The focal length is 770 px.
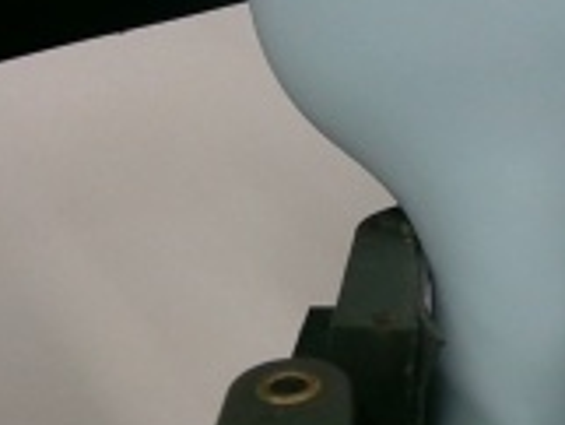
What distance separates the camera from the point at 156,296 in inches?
12.69

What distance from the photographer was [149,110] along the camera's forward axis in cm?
44.2

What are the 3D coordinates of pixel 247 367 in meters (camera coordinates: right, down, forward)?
(-0.012, 0.057, 0.288)

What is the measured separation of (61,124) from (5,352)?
16.2 cm

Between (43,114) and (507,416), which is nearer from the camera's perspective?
(507,416)

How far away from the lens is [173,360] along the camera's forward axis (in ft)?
0.964

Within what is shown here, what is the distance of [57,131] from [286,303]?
0.596ft

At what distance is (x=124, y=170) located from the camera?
1.298ft

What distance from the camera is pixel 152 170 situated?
395 millimetres

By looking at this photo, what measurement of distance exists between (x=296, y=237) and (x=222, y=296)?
0.152ft

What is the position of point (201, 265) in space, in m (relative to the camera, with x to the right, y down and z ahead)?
(-0.032, 0.022, 0.336)

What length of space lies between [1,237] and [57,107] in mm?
112

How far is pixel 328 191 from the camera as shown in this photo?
372 mm

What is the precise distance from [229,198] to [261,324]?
87 millimetres

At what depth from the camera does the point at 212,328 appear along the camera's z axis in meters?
0.305

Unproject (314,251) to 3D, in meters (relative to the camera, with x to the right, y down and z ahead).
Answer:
(0.015, 0.017, 0.338)

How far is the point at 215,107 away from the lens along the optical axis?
17.40 inches

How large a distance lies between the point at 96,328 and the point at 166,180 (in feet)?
0.321

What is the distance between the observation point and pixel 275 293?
318 millimetres
